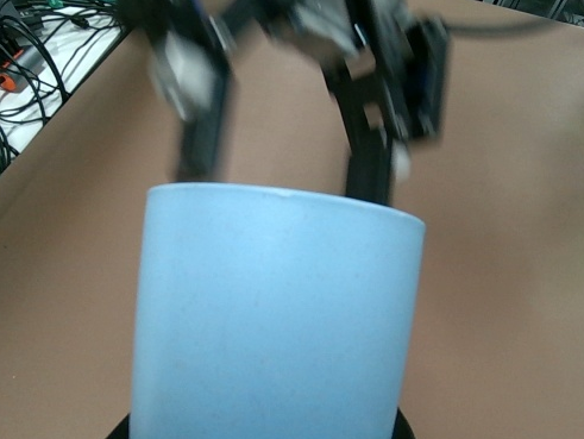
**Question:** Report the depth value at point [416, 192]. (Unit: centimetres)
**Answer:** 71.2

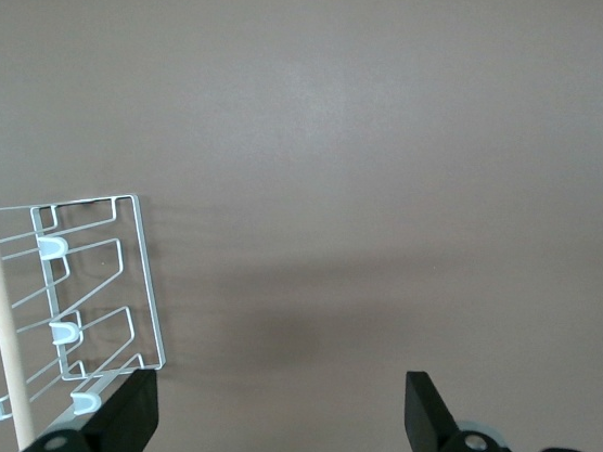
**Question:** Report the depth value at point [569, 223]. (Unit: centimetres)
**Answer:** 51.2

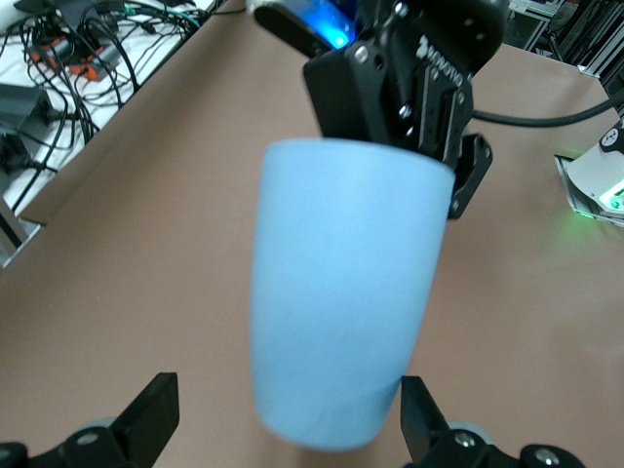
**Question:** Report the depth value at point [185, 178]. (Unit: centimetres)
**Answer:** 62.6

